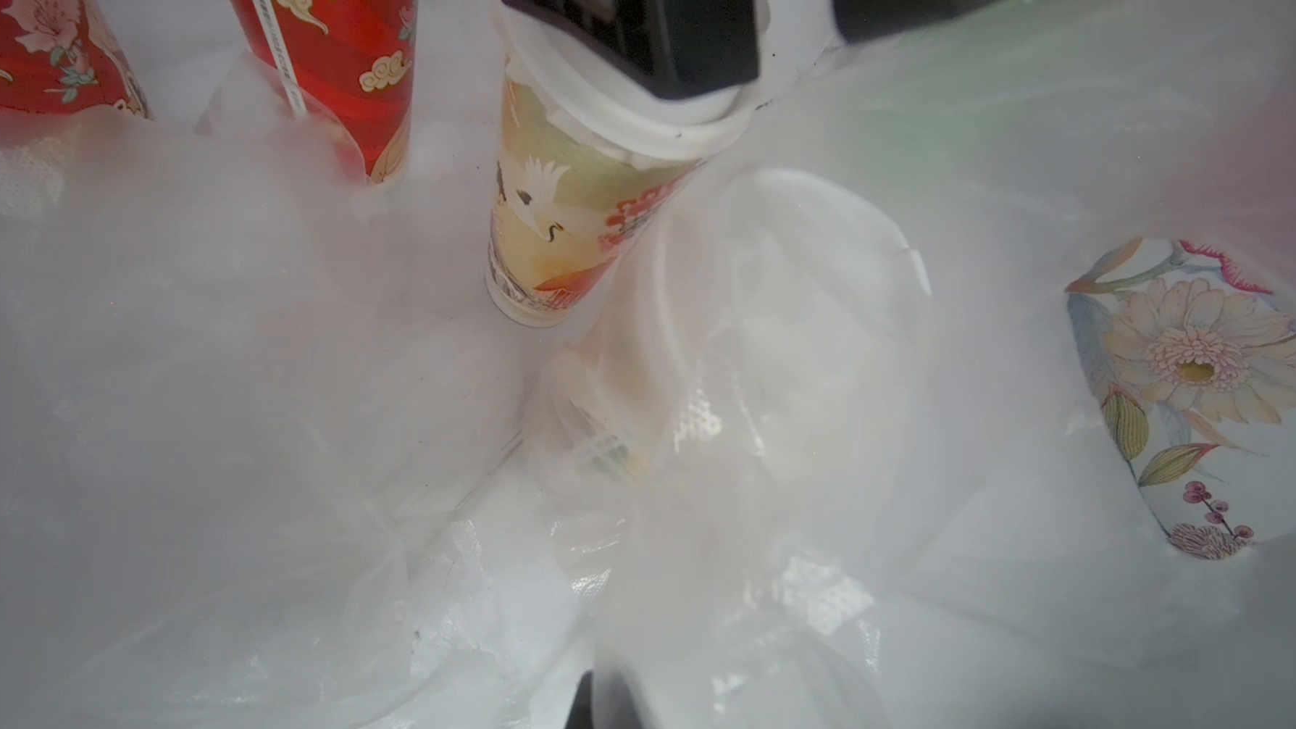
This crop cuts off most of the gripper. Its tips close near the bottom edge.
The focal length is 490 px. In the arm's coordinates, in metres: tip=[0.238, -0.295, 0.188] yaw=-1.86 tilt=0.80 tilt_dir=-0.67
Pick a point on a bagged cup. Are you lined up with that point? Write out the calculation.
Bagged cup: at (603, 149)
Going straight down, the gripper lands at: (489, 615)
Error right in the image ≈ 0.002 m
Error up in the image ≈ 0.128 m
Image right, in the arm's axes = (cos(yaw), sin(yaw)) = (cos(-1.86), sin(-1.86)) = (-0.285, -0.958)
Image up, in the arm's axes = (-sin(yaw), cos(yaw)) = (0.958, -0.285)
Move = error right × image right + error up × image up = 0.002 × (-0.285, -0.958) + 0.128 × (0.958, -0.285) = (0.122, -0.038) m
Target = tip + move = (0.238, -0.295) + (0.122, -0.038) = (0.360, -0.333) m
Length of the move = √(0.122² + (-0.038)²) = 0.128 m
Lined up (within 0.02 m)? 0.128 ≥ 0.02, so no
